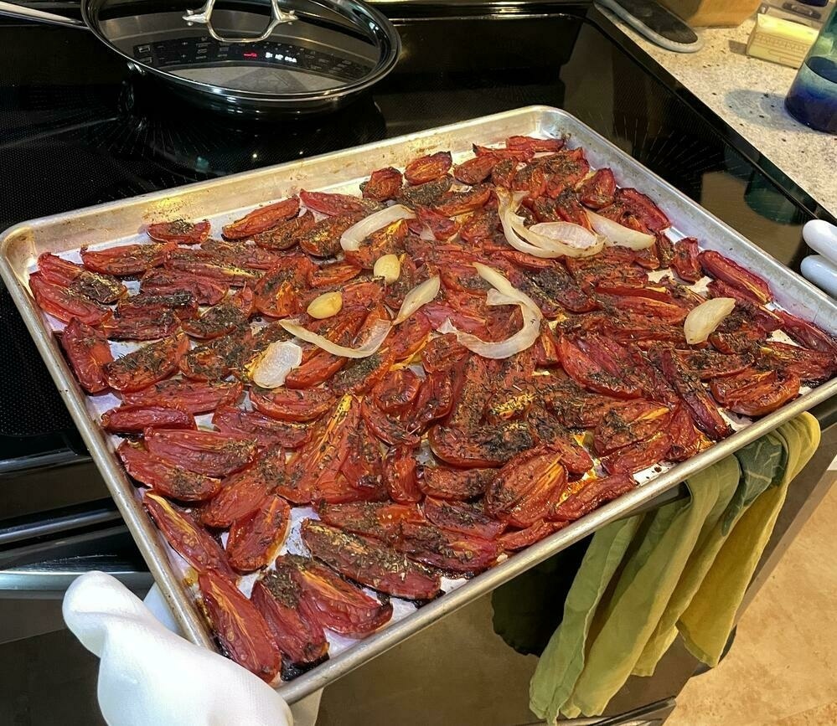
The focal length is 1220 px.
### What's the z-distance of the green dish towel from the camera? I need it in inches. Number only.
32.5

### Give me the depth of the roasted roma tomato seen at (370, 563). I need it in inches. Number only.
27.8

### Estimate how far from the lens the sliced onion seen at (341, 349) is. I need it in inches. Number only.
32.0

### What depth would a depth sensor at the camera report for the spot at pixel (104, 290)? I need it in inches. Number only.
32.1

